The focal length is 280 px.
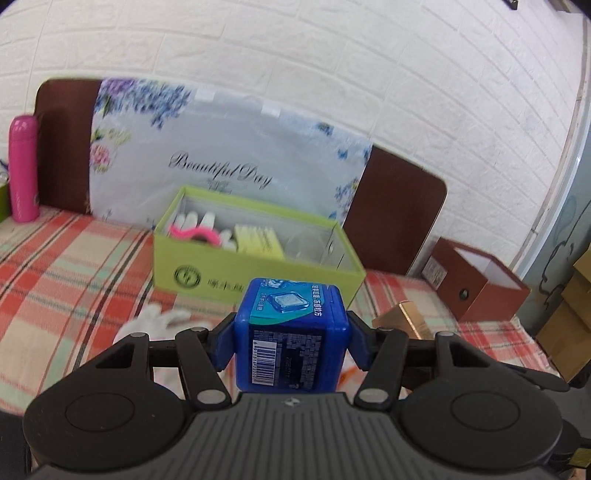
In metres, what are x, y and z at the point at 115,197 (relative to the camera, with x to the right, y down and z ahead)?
(-0.317, -0.094, 0.414)

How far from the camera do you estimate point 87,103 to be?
318mm

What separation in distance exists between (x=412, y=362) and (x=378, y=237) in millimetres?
477

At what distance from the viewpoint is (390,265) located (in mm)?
587

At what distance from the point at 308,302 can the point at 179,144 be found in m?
0.374

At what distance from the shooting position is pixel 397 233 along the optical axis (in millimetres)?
547

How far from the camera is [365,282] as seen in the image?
51.2cm

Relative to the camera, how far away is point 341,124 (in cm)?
44.0

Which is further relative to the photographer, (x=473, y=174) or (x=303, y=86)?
(x=473, y=174)

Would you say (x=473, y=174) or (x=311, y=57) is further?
(x=473, y=174)

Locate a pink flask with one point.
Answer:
(23, 168)

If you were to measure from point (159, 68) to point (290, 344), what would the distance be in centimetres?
45.7

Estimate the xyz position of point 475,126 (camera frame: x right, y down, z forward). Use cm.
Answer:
(40.7, -27.4, 46.3)

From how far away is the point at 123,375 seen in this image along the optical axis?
0.061 metres

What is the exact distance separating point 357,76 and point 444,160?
26.0 cm

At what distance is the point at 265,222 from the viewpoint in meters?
0.469

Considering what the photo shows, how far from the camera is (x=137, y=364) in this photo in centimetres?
7.0

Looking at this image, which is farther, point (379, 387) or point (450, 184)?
point (450, 184)
